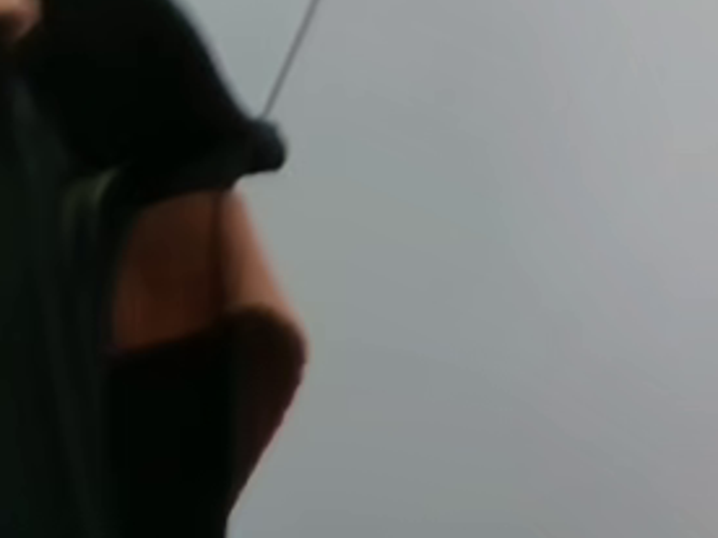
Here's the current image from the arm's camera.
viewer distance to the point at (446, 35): 501 millimetres
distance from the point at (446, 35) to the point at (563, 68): 40 millimetres
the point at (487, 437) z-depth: 462 millimetres
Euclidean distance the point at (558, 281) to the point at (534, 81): 64 millimetres
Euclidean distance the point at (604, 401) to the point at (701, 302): 38 millimetres
